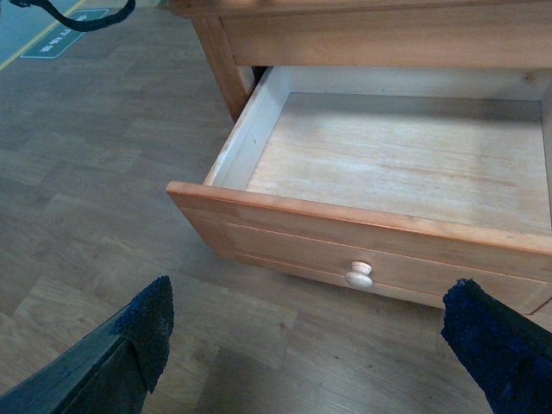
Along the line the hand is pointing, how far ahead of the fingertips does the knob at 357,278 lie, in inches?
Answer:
6.2 inches
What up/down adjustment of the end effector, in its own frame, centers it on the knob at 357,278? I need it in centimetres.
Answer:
down: 13.4 centimetres
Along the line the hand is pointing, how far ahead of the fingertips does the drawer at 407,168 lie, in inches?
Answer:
12.1 inches
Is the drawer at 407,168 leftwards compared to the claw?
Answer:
no
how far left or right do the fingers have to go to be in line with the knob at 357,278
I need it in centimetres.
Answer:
right: 6.3 centimetres
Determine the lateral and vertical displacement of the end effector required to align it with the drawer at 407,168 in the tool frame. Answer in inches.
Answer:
right: 5.9 inches / down: 3.7 inches
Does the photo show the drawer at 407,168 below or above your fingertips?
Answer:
above
